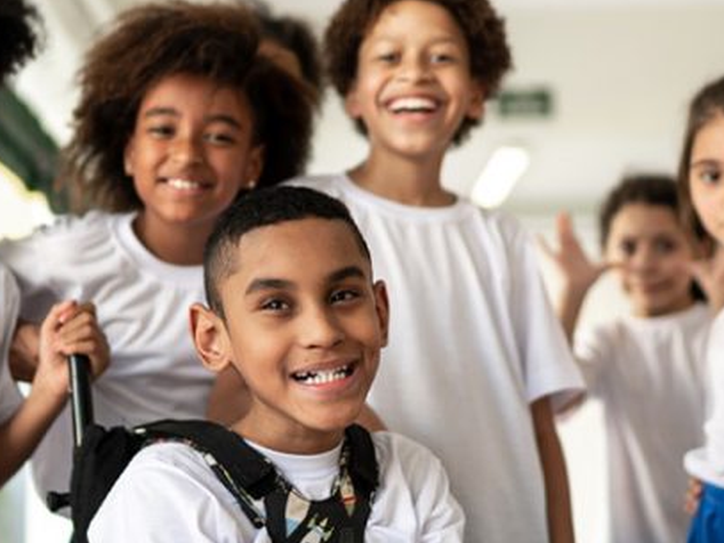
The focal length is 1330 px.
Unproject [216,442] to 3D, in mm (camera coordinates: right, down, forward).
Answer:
(-183, 214, 1664)

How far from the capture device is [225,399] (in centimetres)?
215

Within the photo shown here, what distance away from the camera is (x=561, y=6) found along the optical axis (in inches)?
257

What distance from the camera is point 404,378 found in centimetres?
212

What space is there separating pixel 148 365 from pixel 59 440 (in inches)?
9.7

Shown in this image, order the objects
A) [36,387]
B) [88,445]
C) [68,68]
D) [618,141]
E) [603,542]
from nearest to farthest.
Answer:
1. [88,445]
2. [36,387]
3. [603,542]
4. [68,68]
5. [618,141]

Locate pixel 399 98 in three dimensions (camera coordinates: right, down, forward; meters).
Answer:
(0.06, -0.29, 2.27)

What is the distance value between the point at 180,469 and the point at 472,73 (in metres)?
1.09

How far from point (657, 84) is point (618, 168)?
0.96 m

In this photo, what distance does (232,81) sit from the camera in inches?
94.6

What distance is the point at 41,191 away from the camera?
5.40 m

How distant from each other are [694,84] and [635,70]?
11.5 inches

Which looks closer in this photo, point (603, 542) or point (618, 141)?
point (603, 542)

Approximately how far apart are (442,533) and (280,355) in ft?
1.04

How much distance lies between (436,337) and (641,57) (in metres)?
4.73

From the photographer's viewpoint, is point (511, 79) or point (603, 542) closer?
point (603, 542)

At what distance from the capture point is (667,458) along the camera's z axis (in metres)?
3.14

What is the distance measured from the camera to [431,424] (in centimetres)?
209

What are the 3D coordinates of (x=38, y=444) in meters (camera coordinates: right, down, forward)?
(-0.52, 0.28, 2.14)

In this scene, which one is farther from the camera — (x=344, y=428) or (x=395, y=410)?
(x=395, y=410)

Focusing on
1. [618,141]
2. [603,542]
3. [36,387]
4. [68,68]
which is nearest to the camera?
[36,387]

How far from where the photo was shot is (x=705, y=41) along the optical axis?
21.4ft

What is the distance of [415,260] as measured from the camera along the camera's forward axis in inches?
85.8
